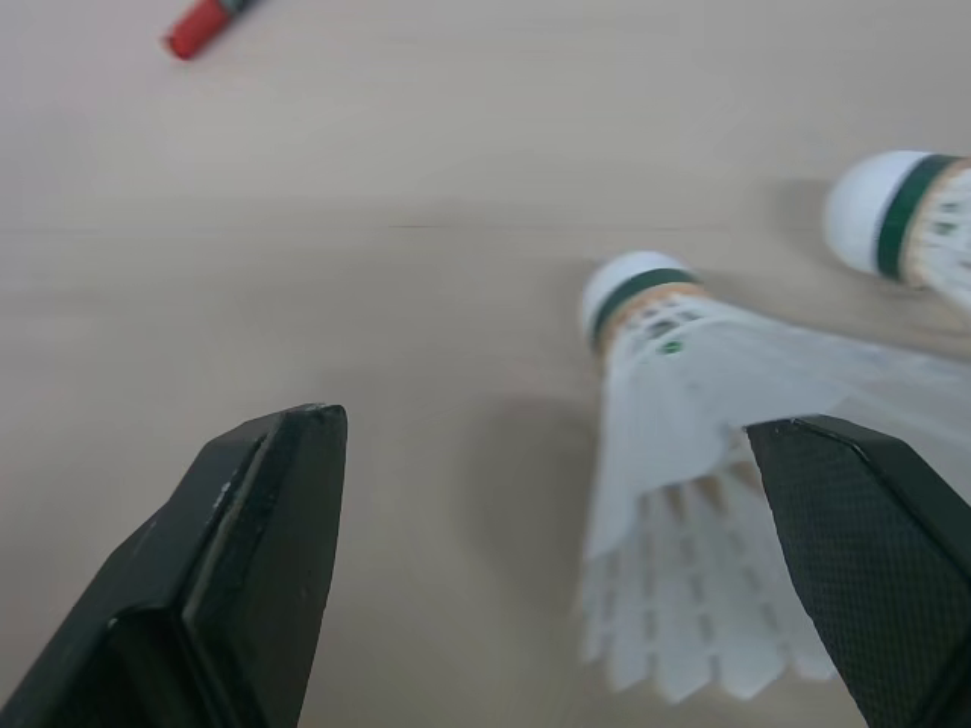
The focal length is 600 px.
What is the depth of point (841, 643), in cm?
7.5
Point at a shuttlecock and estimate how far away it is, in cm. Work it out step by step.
Position in the image: (898, 211)
Opposite edges: (898, 152), (898, 281)
Apparent span = 281 − 152 = 129 px
True span ≈ 3.3 cm
Distance = focal length × true span / apparent span = 600 × 3.3 / 129 = 15.3 cm
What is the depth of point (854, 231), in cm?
15.2
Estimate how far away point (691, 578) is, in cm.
11.8
